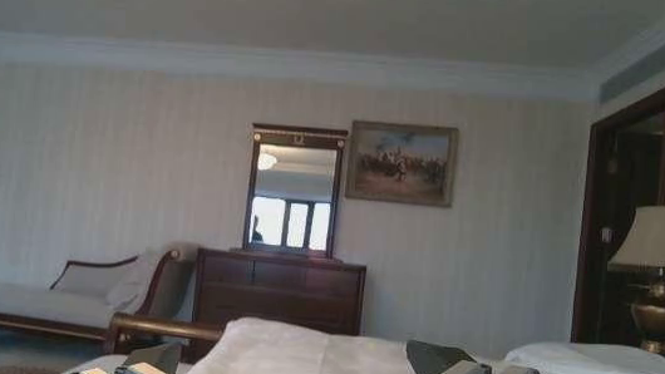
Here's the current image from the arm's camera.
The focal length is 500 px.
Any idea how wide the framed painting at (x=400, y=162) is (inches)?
30.8in

